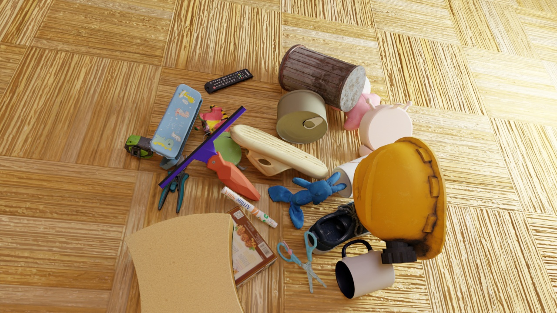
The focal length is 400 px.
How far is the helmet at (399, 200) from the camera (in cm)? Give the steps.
Edges: (400, 138), (399, 263)
Real size parallel to the image plane ≈ 25.3 cm
Size in pixels = sqrt((400 - 399)^2 + (263 - 138)^2) = 125 px
Depth = focal length * real size / size in pixels = 400 * 25.3 / 125 = 81.0 cm
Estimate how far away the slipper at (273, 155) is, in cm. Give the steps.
Edges: (230, 129), (327, 177)
Real size parallel to the image plane ≈ 25.9 cm
Size in pixels = sqrt((327 - 230)^2 + (177 - 129)^2) = 108 px
Depth = focal length * real size / size in pixels = 400 * 25.9 / 108 = 95.9 cm
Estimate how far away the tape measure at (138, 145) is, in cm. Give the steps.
Edges: (124, 146), (150, 146)
Real size parallel to the image plane ≈ 5.7 cm
Size in pixels = 150 - 124 = 26 px
Depth = focal length * real size / size in pixels = 400 * 5.7 / 26 = 87.7 cm
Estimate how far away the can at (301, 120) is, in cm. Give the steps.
Edges: (301, 89), (301, 143)
Real size parallel to the image plane ≈ 13.6 cm
Size in pixels = 143 - 89 = 54 px
Depth = focal length * real size / size in pixels = 400 * 13.6 / 54 = 100.7 cm
